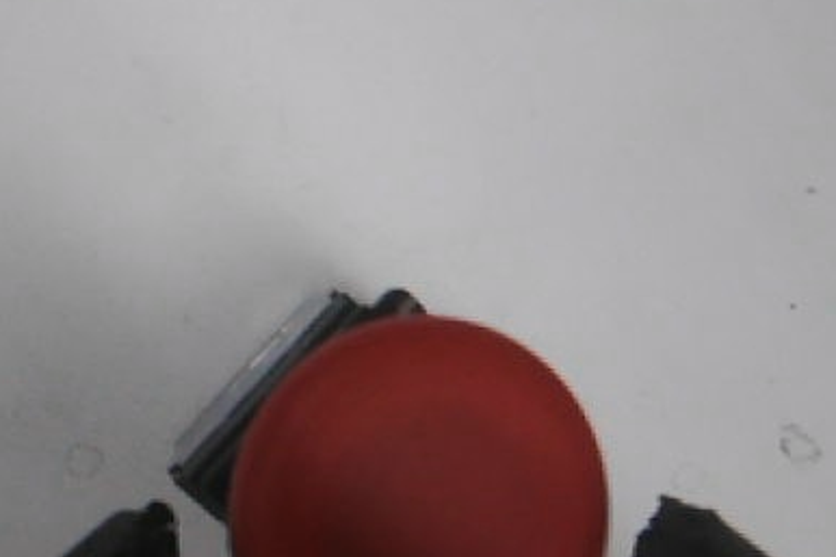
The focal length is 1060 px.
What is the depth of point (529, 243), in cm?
18.7
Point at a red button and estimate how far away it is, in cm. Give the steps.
Location: (416, 519)
Edge pixels: (230, 514), (605, 514)
Apparent span = 605 - 230 = 375 px
True span ≈ 3.8 cm
Distance = focal length * true span / apparent span = 1060 * 3.8 / 375 = 10.7 cm
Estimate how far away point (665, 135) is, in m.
0.19
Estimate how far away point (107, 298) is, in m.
0.17
